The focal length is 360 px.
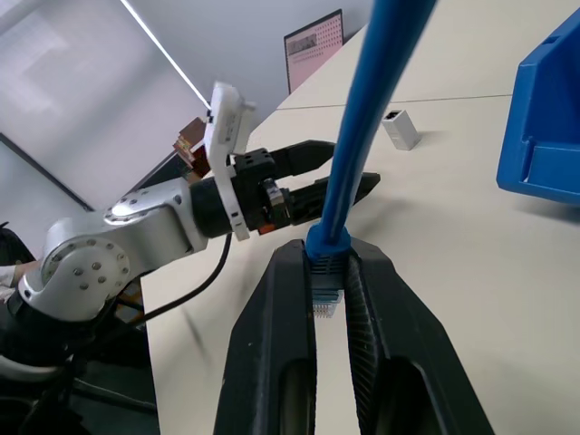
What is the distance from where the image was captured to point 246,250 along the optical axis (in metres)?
0.372

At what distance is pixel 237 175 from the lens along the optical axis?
0.253 metres

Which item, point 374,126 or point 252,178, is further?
point 252,178

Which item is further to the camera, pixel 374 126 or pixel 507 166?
pixel 507 166

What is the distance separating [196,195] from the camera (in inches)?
10.40

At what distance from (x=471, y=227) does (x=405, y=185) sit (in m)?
0.077

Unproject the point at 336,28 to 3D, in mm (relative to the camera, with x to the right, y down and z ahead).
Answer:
(140, -516, 972)

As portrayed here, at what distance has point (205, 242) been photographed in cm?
28.1

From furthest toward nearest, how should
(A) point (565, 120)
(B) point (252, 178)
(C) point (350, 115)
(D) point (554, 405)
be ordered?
1. (B) point (252, 178)
2. (A) point (565, 120)
3. (D) point (554, 405)
4. (C) point (350, 115)

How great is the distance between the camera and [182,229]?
26.6 centimetres

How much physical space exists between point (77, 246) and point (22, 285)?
50 millimetres

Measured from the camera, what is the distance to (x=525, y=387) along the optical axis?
0.149 meters

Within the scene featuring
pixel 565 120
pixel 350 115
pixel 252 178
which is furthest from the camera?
pixel 252 178

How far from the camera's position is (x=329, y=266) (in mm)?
88

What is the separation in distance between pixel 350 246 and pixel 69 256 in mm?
210

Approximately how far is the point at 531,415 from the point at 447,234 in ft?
0.362

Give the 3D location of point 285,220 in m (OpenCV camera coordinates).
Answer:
(0.000, 0.003, 0.261)

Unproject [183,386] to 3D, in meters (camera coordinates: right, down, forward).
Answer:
(-0.084, 0.140, 0.293)

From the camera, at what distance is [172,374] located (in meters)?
0.310

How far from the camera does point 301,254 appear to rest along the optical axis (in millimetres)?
84

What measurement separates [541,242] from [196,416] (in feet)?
0.834

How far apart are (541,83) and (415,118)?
0.172m

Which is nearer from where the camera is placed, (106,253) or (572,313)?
(572,313)
